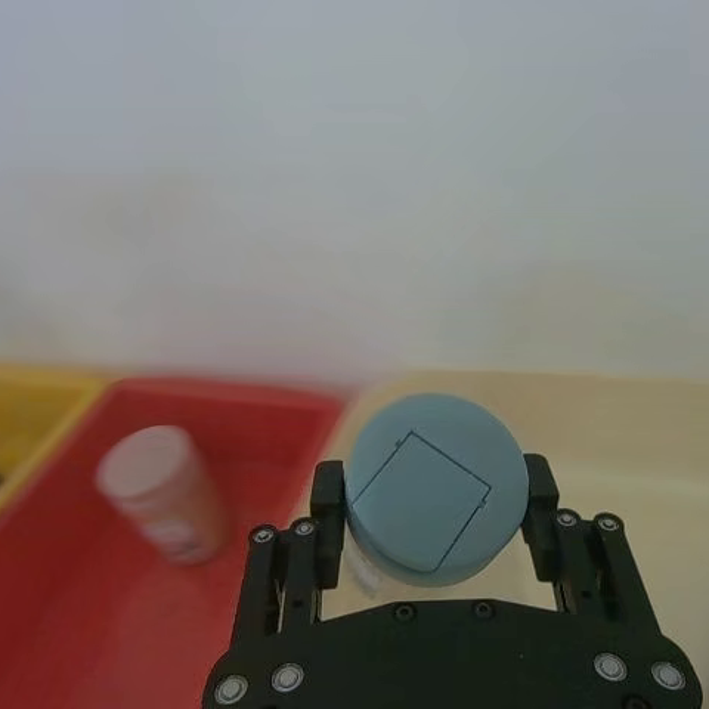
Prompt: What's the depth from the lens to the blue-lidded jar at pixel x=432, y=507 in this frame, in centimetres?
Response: About 15.2 centimetres

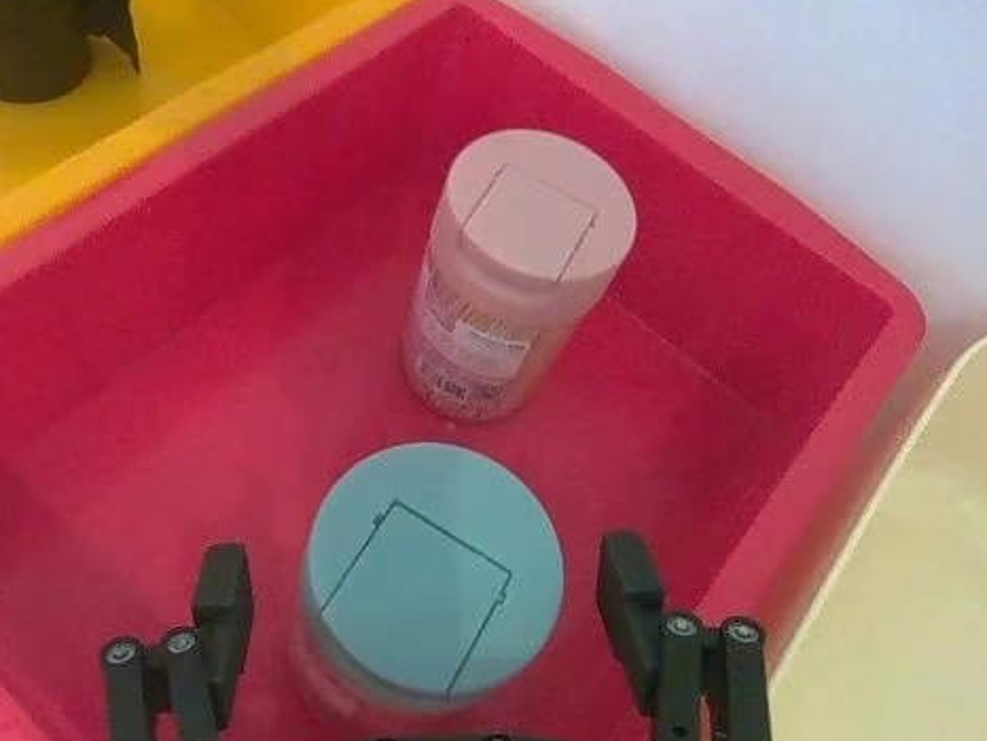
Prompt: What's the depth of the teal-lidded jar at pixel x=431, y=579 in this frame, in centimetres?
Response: About 15.5 centimetres

